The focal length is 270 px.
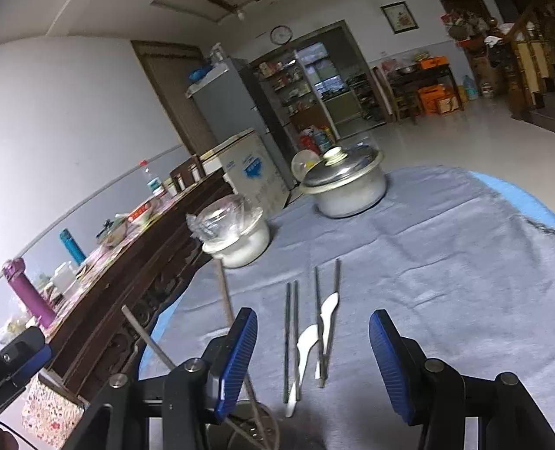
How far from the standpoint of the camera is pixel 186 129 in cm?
270.4

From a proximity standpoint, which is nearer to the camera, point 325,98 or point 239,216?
point 239,216

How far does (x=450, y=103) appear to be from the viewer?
3.112m

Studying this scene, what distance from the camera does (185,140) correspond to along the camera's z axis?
2.640 m

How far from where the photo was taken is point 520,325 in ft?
0.594

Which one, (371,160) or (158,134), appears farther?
(158,134)

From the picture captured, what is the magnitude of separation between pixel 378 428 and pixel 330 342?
0.143m

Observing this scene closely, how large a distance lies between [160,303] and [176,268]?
0.124 m

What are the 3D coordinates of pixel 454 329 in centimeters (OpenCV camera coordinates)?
(19.8, 11.7, 23.6)

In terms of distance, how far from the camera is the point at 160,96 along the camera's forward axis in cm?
242.7

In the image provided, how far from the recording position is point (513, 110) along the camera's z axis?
195.3 cm

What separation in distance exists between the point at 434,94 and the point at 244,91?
9.320 feet

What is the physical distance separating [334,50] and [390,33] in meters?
1.048

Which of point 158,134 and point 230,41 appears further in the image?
point 230,41

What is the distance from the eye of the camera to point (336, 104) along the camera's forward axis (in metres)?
4.539

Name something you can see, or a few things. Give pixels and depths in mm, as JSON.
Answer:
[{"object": "holder", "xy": [257, 445], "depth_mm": 178}]

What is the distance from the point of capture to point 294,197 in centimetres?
283.8

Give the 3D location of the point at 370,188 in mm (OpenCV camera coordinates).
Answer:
(202, -83, 560)
